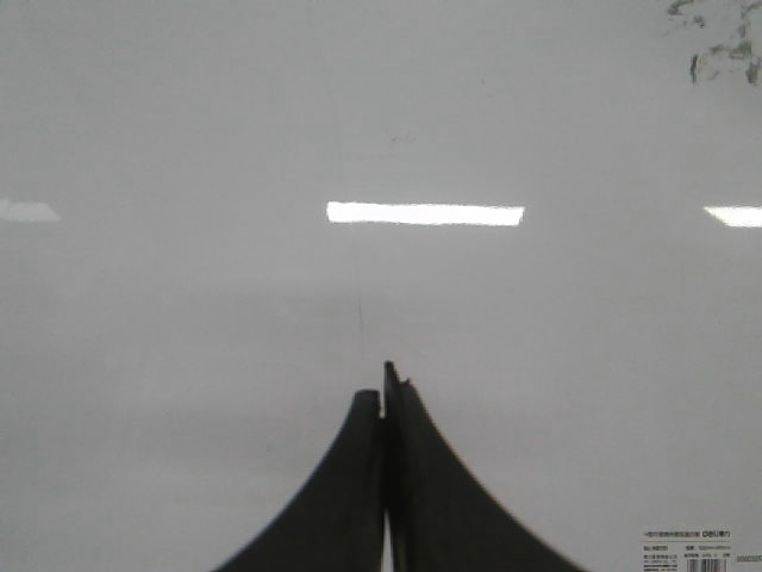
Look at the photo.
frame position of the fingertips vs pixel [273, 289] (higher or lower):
lower
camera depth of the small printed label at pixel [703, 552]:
29.0 centimetres
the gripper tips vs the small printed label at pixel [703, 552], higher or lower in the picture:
higher
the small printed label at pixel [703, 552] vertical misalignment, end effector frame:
down: 16.0 centimetres
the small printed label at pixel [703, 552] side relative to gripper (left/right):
right
